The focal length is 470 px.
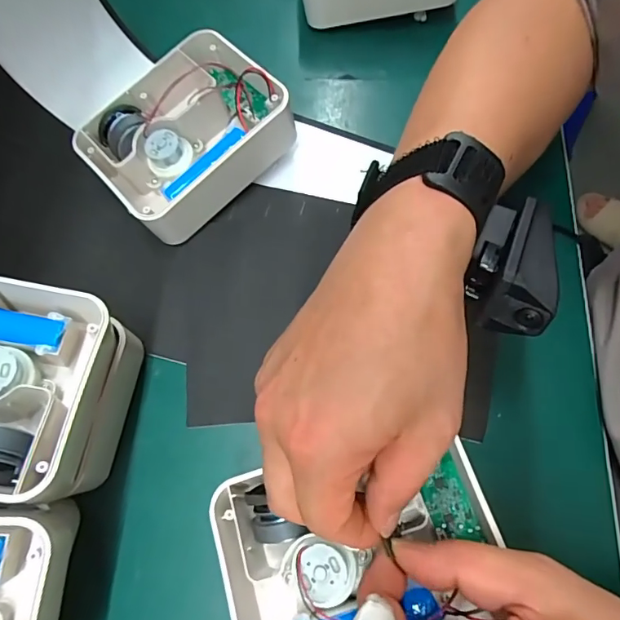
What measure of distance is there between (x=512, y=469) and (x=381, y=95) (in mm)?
289

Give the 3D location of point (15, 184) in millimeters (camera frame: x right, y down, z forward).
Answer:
(-217, -92, 342)

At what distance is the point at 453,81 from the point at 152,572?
0.302 m

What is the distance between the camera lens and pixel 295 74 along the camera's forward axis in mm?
379

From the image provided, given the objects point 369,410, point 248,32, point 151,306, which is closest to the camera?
point 369,410

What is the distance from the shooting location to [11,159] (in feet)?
1.104

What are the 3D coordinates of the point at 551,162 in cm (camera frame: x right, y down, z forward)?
(14.0, -8.5, 26.9)

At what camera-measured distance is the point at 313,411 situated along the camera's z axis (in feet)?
0.529

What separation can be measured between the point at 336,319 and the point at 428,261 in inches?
1.59

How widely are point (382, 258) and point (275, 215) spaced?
0.172m

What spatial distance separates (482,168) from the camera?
0.189 metres

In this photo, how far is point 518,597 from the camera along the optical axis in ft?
0.551

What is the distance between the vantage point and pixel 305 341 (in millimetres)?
182

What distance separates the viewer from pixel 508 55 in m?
0.225

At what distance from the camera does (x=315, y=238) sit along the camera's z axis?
0.323 meters

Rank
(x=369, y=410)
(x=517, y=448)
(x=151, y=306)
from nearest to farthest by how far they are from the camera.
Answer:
(x=369, y=410), (x=517, y=448), (x=151, y=306)

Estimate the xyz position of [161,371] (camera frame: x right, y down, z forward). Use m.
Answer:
(-0.095, 0.039, 0.296)

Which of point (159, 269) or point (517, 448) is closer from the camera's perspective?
point (517, 448)

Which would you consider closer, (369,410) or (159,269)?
(369,410)

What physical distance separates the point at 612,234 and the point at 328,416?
111.9 cm

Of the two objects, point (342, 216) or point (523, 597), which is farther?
point (342, 216)

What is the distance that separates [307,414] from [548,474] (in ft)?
0.625

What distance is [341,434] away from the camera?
0.157 metres
